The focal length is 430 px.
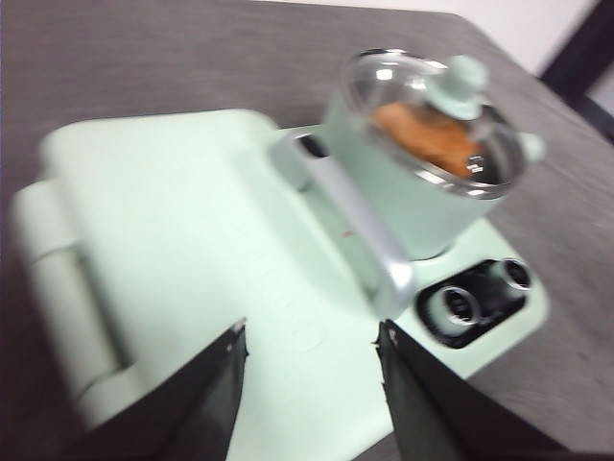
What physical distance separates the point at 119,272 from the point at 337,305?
0.125 m

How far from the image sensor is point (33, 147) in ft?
1.201

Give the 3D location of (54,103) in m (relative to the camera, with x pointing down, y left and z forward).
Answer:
(-0.117, 0.238, 0.401)

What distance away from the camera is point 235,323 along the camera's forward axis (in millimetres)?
240

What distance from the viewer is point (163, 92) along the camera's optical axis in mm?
460

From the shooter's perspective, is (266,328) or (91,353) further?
(266,328)

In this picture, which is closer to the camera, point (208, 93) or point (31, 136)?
point (31, 136)

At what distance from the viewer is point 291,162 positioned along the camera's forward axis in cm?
29.4

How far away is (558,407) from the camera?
1.304 ft

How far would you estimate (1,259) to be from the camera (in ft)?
0.990

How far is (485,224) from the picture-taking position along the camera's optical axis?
435 mm

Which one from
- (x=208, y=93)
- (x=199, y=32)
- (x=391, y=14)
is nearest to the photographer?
(x=208, y=93)

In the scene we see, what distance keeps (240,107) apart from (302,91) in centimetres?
10.1

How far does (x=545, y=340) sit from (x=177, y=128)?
0.402m

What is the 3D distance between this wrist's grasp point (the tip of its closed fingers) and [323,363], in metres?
0.127

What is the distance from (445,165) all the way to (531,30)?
1.124m

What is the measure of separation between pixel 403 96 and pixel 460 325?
0.670 ft

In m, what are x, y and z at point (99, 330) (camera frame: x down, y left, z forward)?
(0.051, 0.111, 0.225)

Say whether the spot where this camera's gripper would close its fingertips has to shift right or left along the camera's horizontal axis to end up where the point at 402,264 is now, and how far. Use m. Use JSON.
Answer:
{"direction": "right", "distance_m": 0.051}

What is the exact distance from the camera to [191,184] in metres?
0.289

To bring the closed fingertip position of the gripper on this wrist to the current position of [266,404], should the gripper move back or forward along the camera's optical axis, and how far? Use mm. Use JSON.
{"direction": "forward", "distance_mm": 95}

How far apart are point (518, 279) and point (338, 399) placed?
8.49 inches

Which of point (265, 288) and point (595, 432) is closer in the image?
point (265, 288)

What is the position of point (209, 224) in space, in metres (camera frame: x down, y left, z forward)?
(-0.004, 0.066, 0.274)

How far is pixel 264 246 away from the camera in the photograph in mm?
278

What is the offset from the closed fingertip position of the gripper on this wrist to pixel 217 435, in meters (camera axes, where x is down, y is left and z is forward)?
(0.015, 0.022, -0.028)

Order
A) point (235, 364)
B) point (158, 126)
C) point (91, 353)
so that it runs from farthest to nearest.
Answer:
point (158, 126)
point (91, 353)
point (235, 364)
